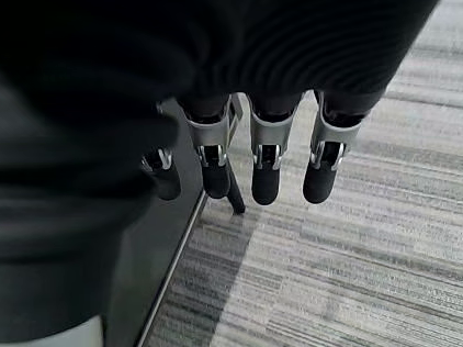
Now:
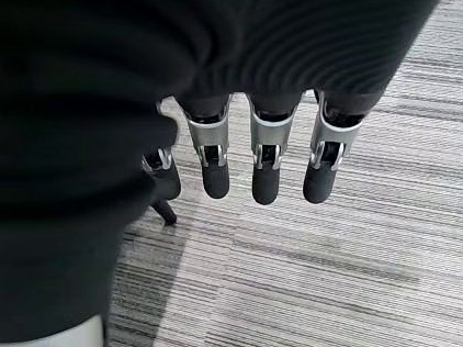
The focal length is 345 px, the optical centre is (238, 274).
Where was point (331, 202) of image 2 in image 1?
[406, 200]
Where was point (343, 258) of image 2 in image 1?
[417, 258]
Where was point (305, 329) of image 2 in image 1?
[370, 327]
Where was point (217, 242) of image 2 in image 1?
[284, 233]
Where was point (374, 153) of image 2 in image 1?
[456, 151]
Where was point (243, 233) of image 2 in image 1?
[310, 226]
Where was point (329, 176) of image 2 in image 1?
on the gripper
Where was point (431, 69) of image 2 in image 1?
out of view
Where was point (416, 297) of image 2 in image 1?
out of view
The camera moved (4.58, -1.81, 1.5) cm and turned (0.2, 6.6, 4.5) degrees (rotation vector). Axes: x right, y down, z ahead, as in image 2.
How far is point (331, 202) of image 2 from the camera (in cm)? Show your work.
In image 1: (406, 200)
Lens distortion: small
Corrected for the turn = (406, 200) rotated by (-0.2, -6.6, -4.5) degrees = (353, 194)
Shift in x = 353 - 331 = 22 px
Pixels from centre = 353 - 238 = 115 px
Depth = (focal length * move right - pixels from centre * move ahead) / shift = (345 * 4.58 - 115 * 1.5) / 22 = (1580.1 - 172.5) / 22 = 1407.6 / 22 = 64.0 cm
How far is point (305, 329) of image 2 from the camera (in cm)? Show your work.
In image 1: (370, 327)
Lens distortion: small
Corrected for the turn = (370, 327) rotated by (-0.2, -6.6, -4.5) degrees = (330, 318)
Shift in x = 330 - 305 = 25 px
Pixels from centre = 330 - 238 = 92 px
Depth = (focal length * move right - pixels from centre * move ahead) / shift = (345 * 4.58 - 92 * 1.5) / 25 = (1580.1 - 138) / 25 = 1442.1 / 25 = 57.7 cm
